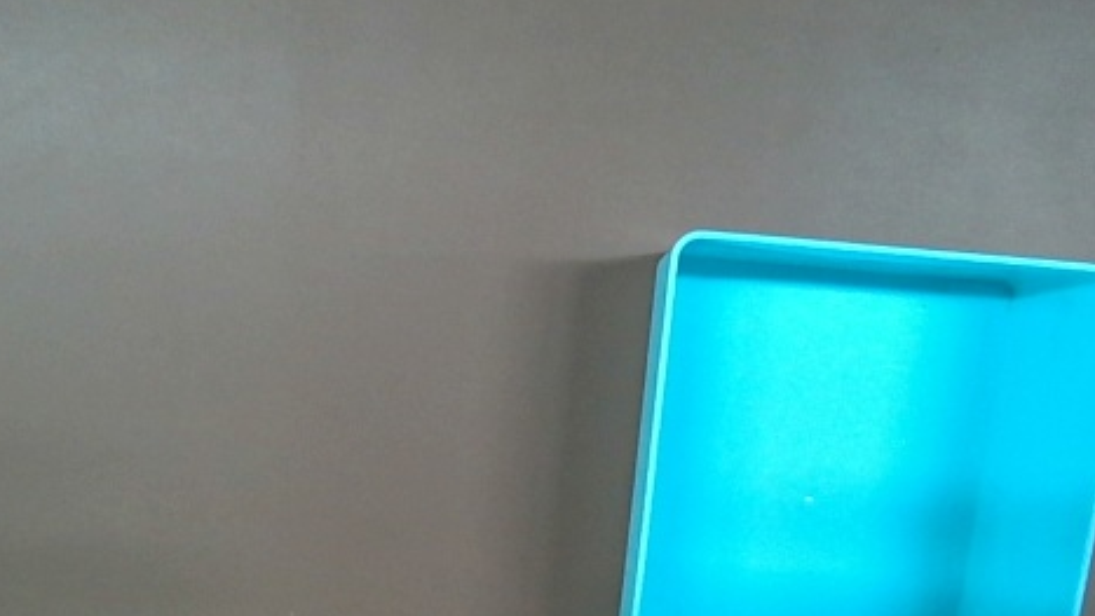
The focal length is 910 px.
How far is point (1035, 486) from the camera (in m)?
0.522
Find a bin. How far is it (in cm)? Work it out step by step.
Pixel: (896, 261)
Endpoints: (632, 514), (1091, 560)
Size in pixels = sqrt((1091 - 632)^2 + (560 - 514)^2) = 461 px
True size: about 24.5 cm
Depth = focal length * true size / size in pixels = 910 * 24.5 / 461 = 48.4 cm
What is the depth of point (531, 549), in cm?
58.4
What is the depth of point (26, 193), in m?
0.548
